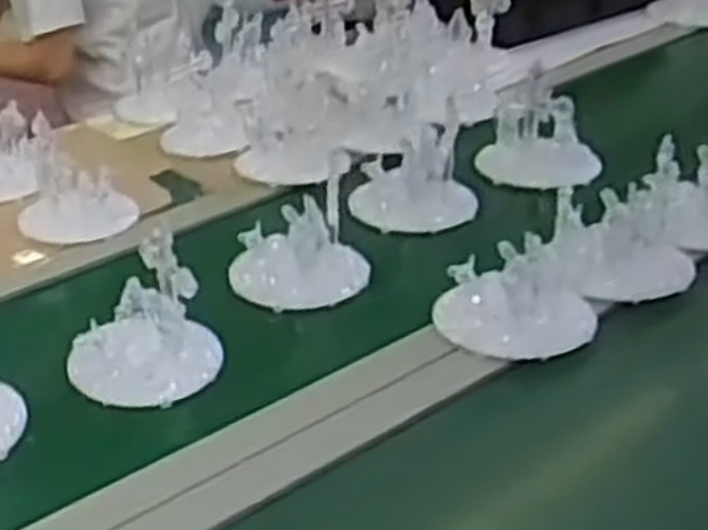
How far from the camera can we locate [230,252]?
3.351ft

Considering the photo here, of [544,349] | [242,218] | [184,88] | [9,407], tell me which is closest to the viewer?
[9,407]

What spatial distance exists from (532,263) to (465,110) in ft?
1.808

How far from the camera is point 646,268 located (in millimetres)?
995

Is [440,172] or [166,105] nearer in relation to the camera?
[440,172]

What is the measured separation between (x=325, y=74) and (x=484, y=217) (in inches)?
12.27

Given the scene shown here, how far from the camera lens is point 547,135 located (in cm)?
121.8

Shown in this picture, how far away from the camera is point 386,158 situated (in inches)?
45.46

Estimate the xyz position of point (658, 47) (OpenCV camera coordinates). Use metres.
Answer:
(0.433, -0.316, 1.671)

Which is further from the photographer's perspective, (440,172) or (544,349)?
(440,172)

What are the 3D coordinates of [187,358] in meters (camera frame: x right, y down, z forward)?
(-0.142, 0.080, 0.876)

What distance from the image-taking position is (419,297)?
1030 millimetres

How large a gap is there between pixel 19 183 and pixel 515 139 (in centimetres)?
55.5

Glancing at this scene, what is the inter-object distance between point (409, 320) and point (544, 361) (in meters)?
0.149

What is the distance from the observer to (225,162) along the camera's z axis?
49.20 inches

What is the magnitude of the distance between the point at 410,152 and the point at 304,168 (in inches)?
5.14

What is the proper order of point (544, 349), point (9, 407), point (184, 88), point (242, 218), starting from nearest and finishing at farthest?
point (9, 407), point (544, 349), point (242, 218), point (184, 88)

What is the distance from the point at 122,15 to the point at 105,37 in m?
0.049

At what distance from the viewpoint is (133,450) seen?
866 mm

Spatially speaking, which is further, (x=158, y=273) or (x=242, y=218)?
(x=242, y=218)

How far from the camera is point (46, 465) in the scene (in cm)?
82.0

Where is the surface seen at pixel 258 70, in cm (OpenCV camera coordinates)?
(-12.2, -24.0, 130.2)

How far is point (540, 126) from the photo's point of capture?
1219 mm
